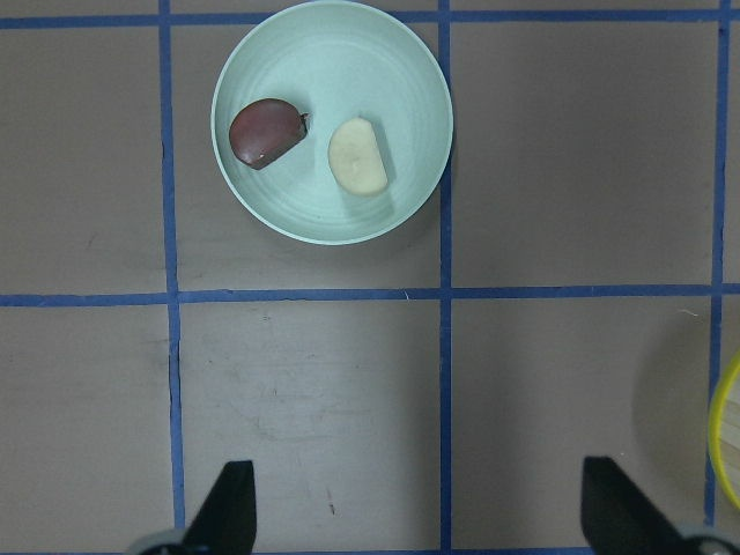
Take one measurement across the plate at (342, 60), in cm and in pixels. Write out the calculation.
True size ≈ 20.0 cm
Opposite edges: (224, 176), (440, 68)
Size in pixels = sqrt((440 - 224)^2 + (176 - 68)^2) = 241 px
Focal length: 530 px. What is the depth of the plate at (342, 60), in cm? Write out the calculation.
Depth = focal length * true size / size in pixels = 530 * 20.0 / 241 = 44.0 cm
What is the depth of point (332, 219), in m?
0.466
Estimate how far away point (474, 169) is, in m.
0.470
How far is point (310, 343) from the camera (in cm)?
47.7
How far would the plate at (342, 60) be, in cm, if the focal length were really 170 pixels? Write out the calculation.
Depth = focal length * true size / size in pixels = 170 * 20.0 / 241 = 14.1 cm
